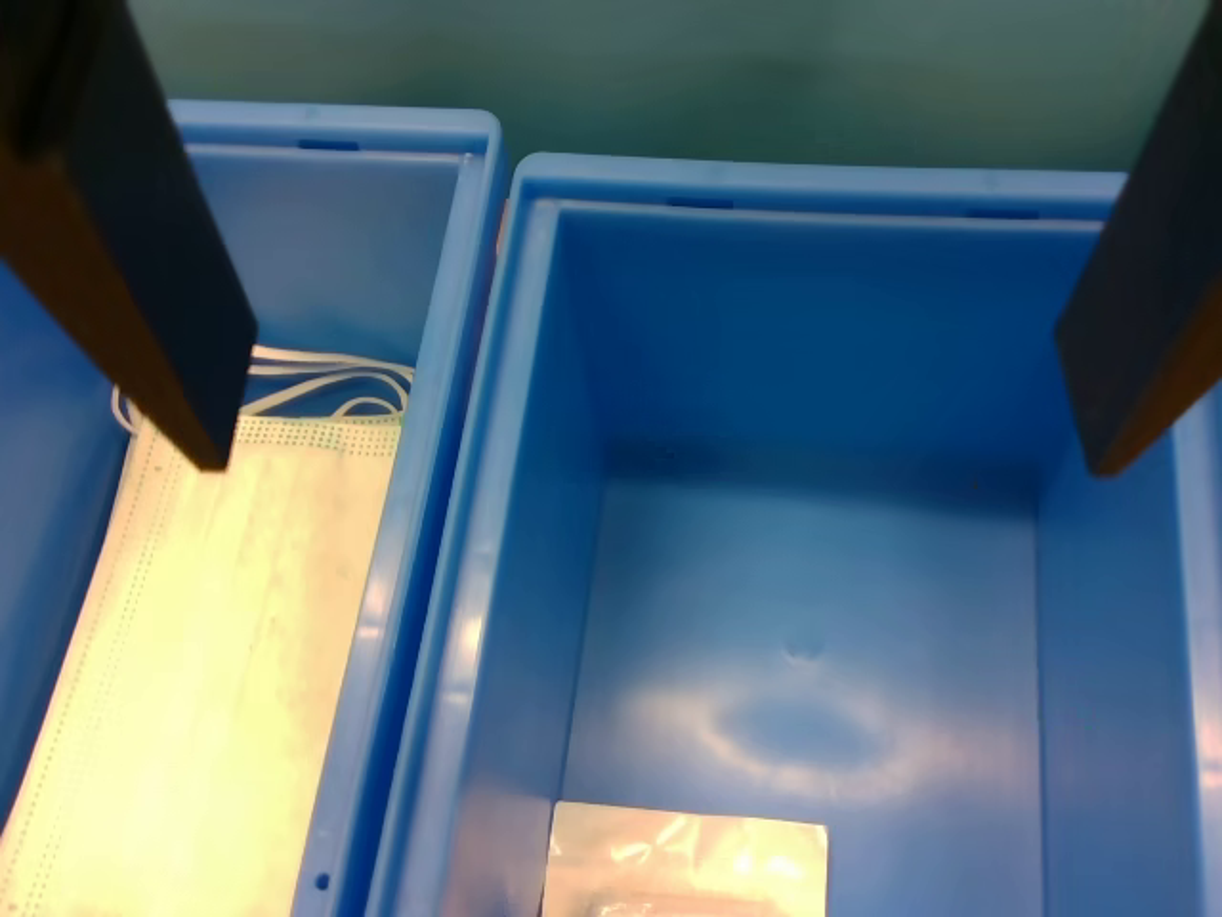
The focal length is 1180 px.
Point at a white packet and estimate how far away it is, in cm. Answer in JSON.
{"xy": [688, 862], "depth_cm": 30.4}
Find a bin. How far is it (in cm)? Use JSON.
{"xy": [802, 344], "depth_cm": 30.5}
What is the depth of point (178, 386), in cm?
10.4
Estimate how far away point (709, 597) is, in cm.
34.4
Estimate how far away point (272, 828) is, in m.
0.310
